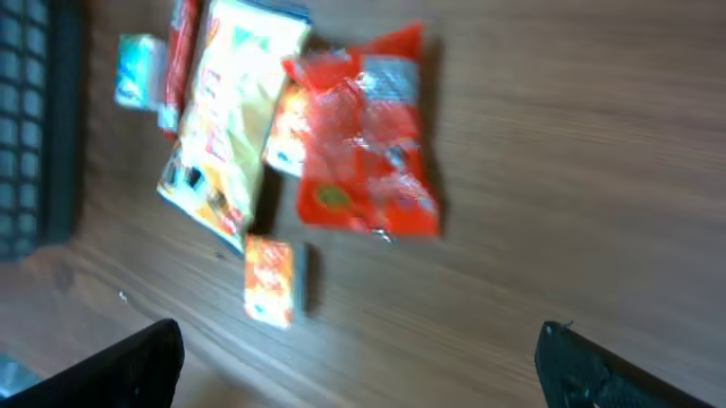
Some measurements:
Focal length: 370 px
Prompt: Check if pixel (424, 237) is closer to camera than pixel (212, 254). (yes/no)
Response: Yes

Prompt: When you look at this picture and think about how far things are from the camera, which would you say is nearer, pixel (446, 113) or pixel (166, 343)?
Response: Pixel (166, 343)

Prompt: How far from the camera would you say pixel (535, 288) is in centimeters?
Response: 26.4 centimetres

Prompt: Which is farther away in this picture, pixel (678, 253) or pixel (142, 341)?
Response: Pixel (678, 253)

